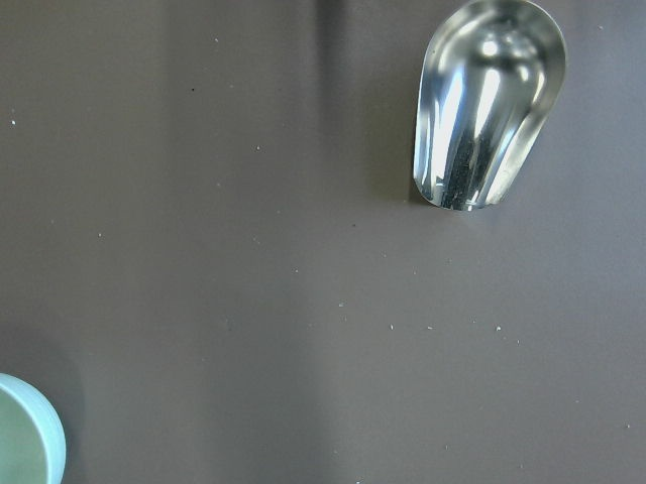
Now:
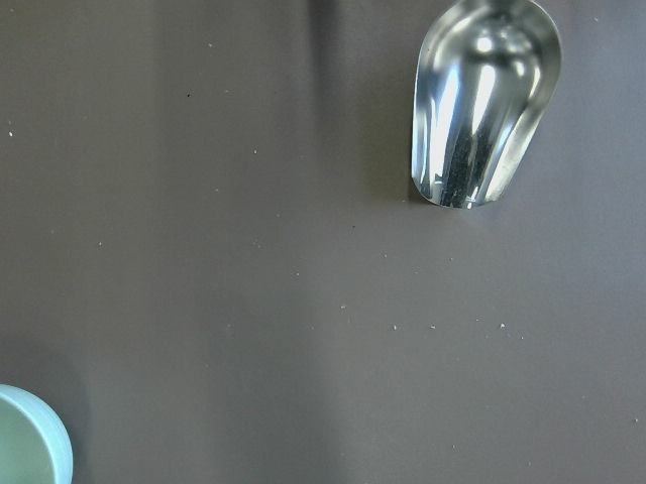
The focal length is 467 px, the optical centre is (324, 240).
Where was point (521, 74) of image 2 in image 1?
[525, 79]
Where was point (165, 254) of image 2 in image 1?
[164, 247]
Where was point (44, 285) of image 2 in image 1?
[43, 275]
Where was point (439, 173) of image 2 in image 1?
[441, 176]
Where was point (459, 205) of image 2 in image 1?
[460, 207]
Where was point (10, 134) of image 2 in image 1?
[12, 122]
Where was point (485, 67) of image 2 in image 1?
[489, 71]
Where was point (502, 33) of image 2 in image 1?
[507, 38]
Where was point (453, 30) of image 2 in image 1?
[459, 33]
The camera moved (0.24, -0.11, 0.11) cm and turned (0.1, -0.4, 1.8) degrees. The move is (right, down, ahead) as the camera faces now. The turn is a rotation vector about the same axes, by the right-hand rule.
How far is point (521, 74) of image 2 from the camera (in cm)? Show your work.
Same point in image 1: (525, 79)
Lens distortion: small
With the camera's turn undone = (525, 79) rotated by (-0.1, 0.4, -1.8) degrees = (524, 73)
Disparity in x = 524 - 521 = 3 px, too small to triangulate
Depth ~ 32.5 cm
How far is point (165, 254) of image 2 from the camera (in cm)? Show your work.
Same point in image 1: (164, 247)
Lens distortion: small
With the camera's turn undone = (164, 247) rotated by (-0.1, 0.4, -1.8) degrees = (168, 253)
Disparity in x = 168 - 165 = 3 px, too small to triangulate
Depth ~ 36.6 cm
